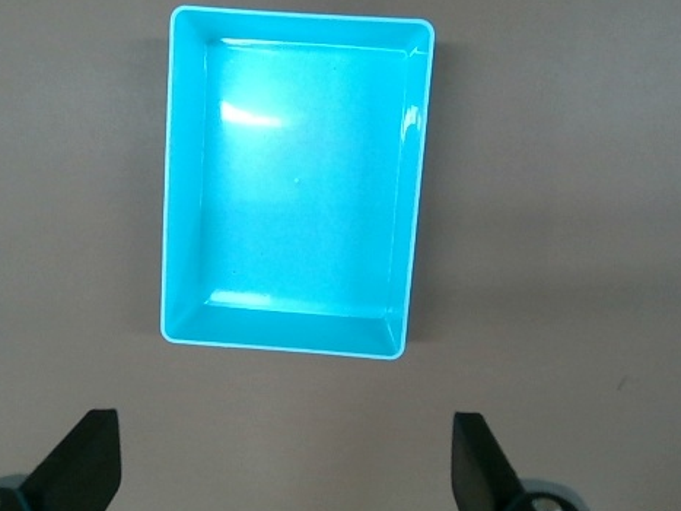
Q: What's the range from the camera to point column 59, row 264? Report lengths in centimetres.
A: 64.6
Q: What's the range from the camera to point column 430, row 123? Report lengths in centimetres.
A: 61.9
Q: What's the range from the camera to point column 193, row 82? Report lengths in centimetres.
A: 57.0
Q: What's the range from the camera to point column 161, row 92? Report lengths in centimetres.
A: 61.0
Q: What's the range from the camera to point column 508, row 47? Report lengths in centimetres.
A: 60.4
